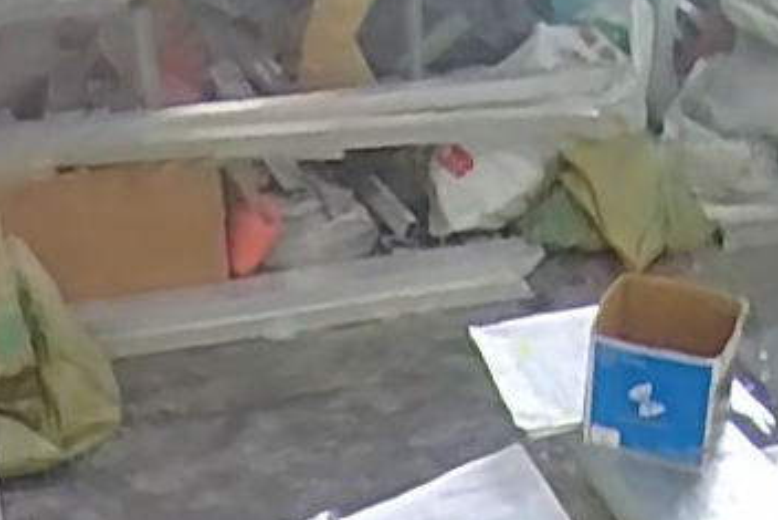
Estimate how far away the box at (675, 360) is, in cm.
123.6
